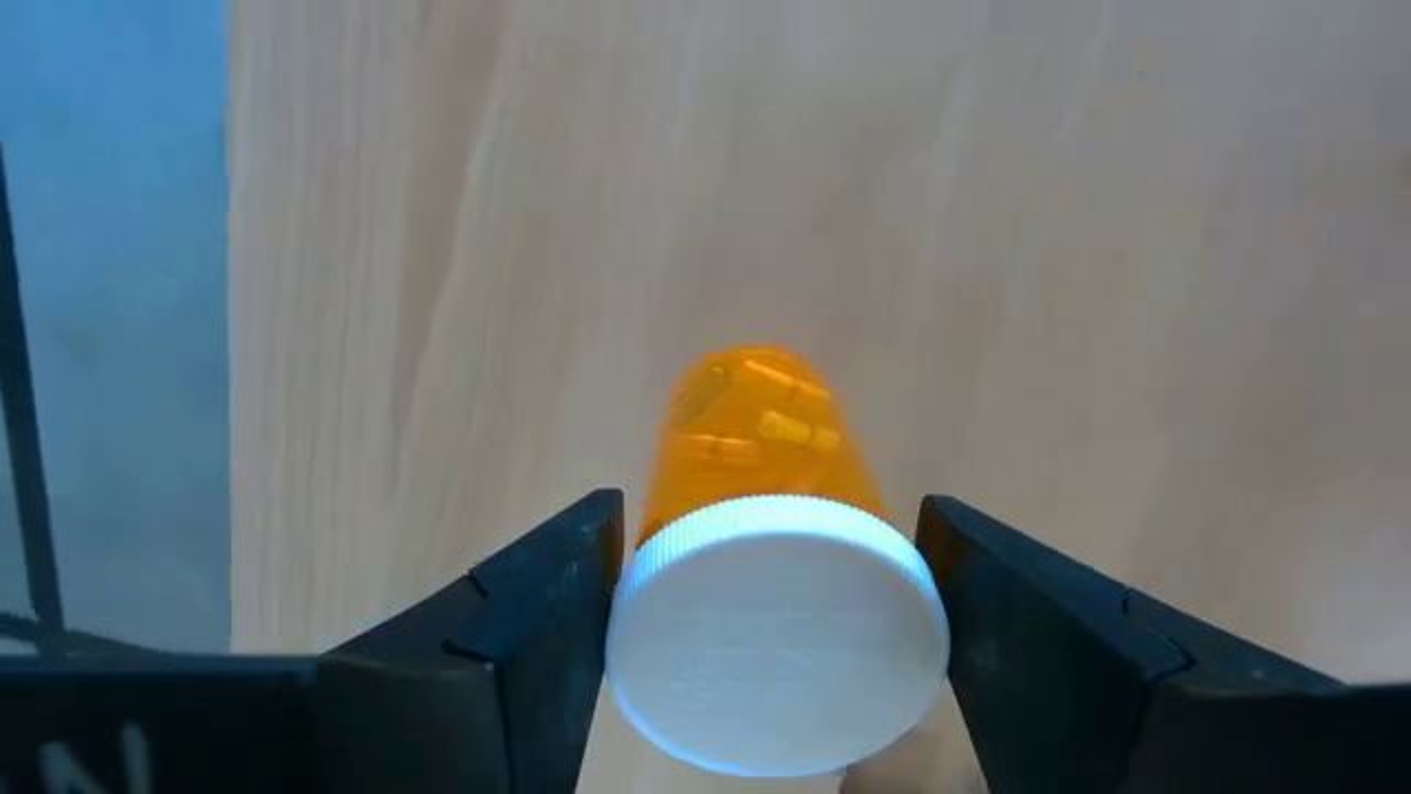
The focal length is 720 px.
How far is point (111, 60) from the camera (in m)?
1.140
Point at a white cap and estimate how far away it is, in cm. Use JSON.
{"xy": [781, 631], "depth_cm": 8.9}
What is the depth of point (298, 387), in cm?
20.2
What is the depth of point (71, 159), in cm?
119.6
